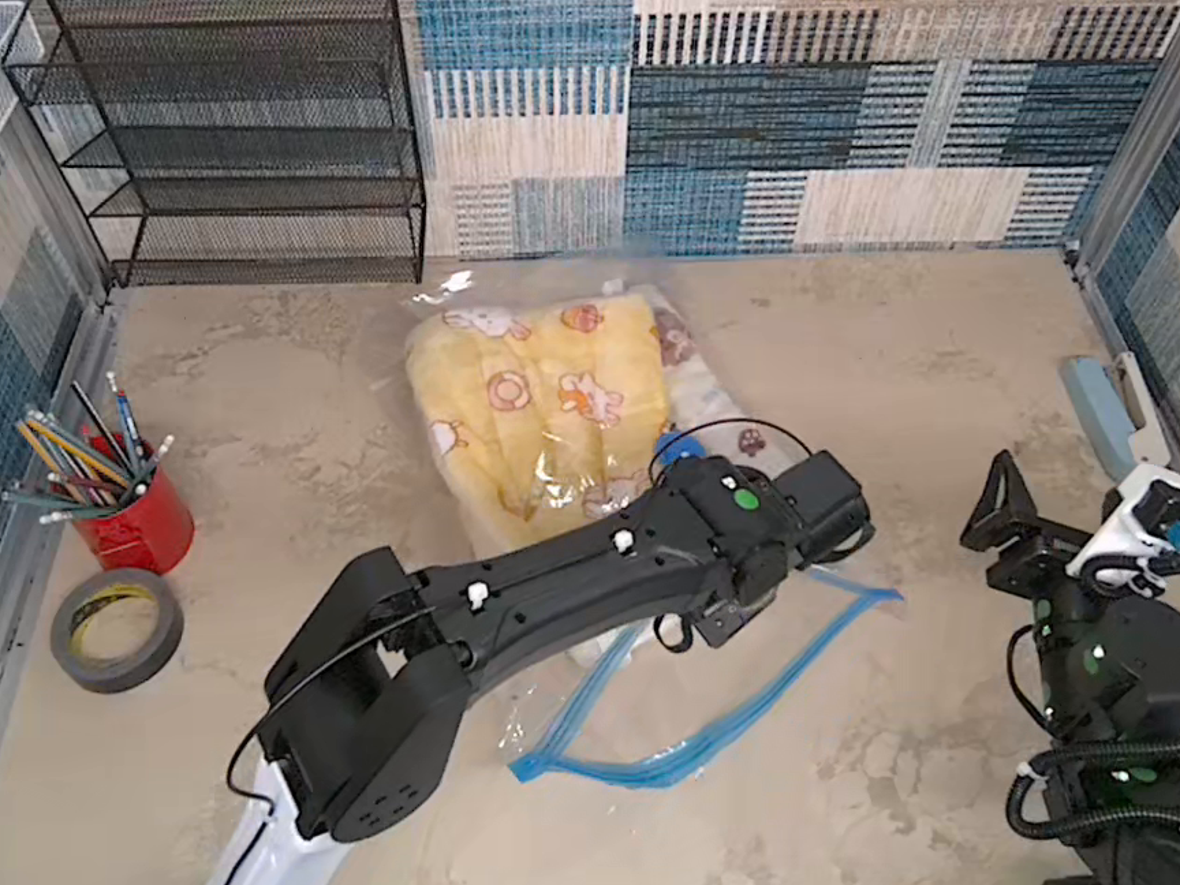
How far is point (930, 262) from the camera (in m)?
1.242
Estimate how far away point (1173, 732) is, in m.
0.629
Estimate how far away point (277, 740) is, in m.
0.546
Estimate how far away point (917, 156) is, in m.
1.166
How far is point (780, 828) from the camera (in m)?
0.831
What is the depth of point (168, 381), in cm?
113.1
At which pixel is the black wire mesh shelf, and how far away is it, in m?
(197, 120), 1.107 m
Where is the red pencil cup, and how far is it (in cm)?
(164, 531), 96.5 cm
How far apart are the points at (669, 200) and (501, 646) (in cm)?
78.5
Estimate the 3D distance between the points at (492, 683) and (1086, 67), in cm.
93.4
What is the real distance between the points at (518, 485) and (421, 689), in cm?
46.8
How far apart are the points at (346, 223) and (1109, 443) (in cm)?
85.0
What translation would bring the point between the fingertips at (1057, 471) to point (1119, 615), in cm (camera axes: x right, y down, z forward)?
-4.7, 6.9, -17.4
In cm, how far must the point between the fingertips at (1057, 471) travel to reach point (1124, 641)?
20.8
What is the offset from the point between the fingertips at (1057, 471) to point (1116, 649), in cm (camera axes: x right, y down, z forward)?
-5.6, 8.7, -18.8
